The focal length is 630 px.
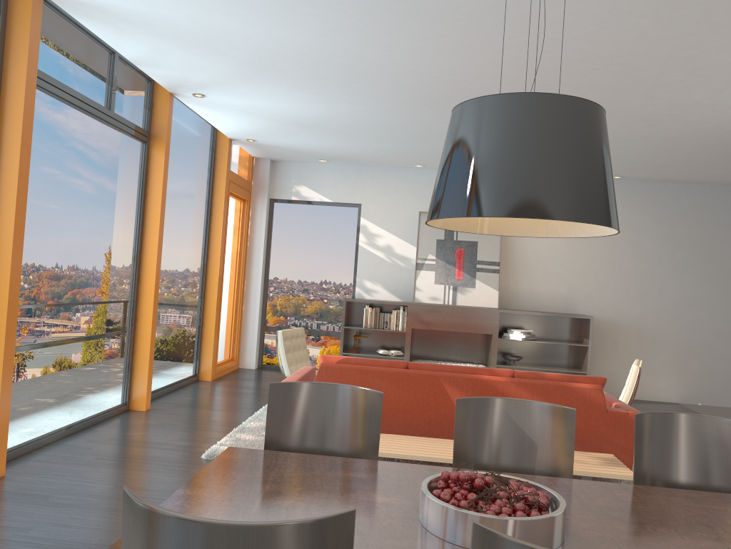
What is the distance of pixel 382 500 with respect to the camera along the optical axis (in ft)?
6.69

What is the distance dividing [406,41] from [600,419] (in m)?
3.01

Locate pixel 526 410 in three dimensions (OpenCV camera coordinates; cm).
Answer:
(67, 59, 263)

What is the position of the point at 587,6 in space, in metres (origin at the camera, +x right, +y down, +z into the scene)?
(1.33, -1.57, 3.79)

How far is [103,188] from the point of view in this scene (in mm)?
5496

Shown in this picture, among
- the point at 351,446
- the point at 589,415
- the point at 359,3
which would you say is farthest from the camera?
the point at 589,415

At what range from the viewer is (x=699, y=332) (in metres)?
9.02

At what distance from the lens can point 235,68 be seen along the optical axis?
17.7ft

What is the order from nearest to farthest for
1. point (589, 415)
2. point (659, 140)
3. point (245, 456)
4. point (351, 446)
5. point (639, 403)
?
point (245, 456)
point (351, 446)
point (589, 415)
point (659, 140)
point (639, 403)

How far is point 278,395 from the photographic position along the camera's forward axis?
2.64 m

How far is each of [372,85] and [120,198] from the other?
2.51m

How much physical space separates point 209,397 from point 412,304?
3.04m

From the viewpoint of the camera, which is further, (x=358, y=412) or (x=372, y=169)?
(x=372, y=169)

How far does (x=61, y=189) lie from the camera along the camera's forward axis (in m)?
4.85

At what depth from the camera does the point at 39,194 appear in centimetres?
459

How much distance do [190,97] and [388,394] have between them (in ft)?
12.3

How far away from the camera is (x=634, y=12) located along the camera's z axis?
3.83 meters

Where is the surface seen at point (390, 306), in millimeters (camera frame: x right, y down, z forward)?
(371, 545, 9258)

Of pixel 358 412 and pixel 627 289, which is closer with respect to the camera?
pixel 358 412

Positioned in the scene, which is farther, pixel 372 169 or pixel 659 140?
pixel 372 169

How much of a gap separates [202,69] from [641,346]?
7.06 metres

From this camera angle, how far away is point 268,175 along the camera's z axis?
31.1ft

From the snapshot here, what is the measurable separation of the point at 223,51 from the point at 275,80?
28.6 inches
